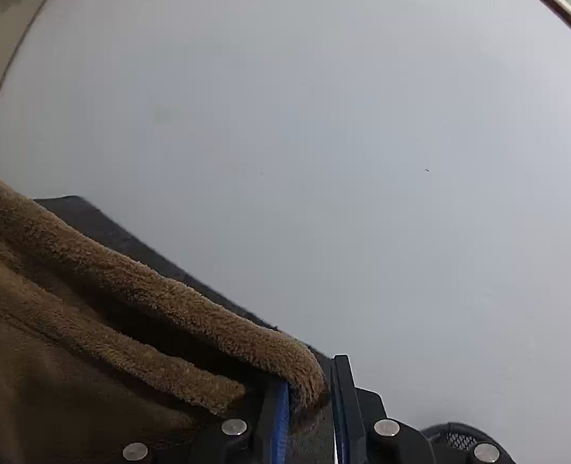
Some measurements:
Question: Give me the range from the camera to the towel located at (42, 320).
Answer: Approximately 3.8 inches.

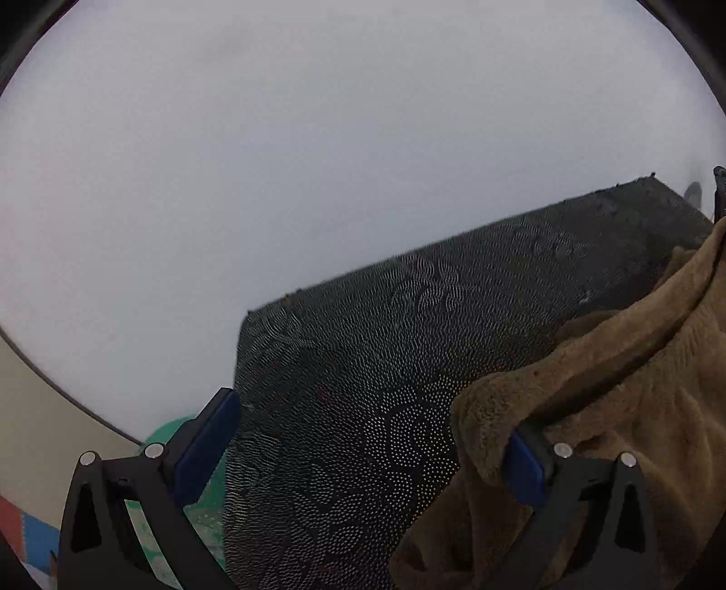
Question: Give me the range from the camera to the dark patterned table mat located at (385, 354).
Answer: Approximately 8.6 inches.

